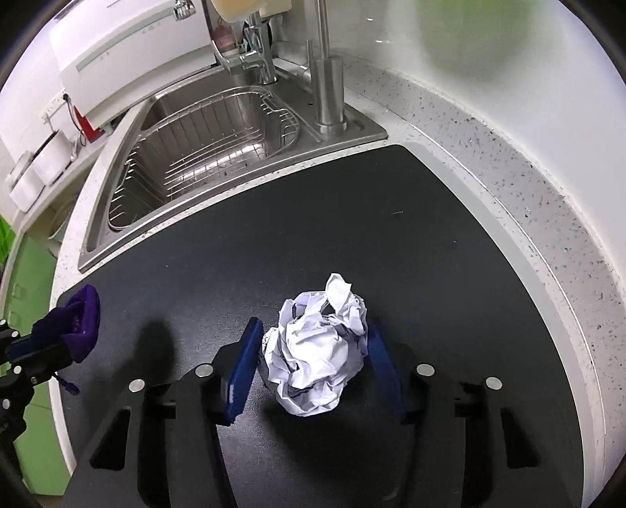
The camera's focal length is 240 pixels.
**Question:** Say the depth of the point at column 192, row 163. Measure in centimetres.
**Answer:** About 44.8 cm

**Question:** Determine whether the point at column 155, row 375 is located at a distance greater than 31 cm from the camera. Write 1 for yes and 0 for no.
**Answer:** 0

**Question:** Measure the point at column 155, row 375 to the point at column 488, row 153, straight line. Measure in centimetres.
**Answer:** About 33.6 cm

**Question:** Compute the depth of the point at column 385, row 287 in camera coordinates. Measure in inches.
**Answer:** About 5.9 in

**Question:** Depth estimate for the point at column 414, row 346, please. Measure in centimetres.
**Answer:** About 13.1 cm

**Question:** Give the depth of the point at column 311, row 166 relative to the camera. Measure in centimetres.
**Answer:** About 21.6 cm

